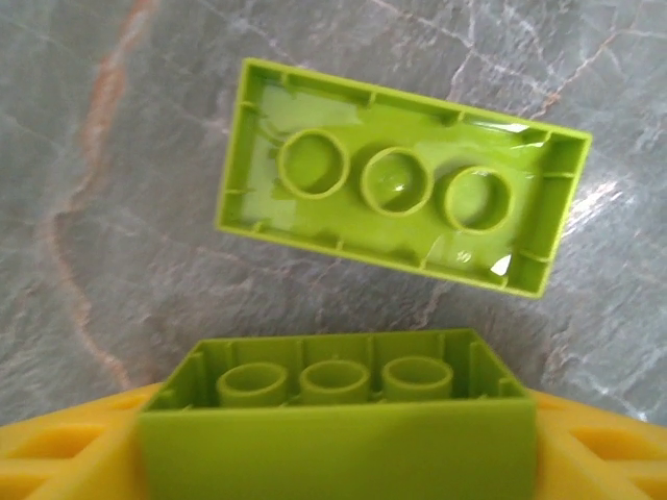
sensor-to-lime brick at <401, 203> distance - 8.0 centimeters
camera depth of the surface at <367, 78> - 8.5 centimeters
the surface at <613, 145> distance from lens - 8.6 centimeters
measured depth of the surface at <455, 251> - 8.3 centimeters
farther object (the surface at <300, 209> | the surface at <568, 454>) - the surface at <300, 209>
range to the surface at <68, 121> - 8.8 centimeters
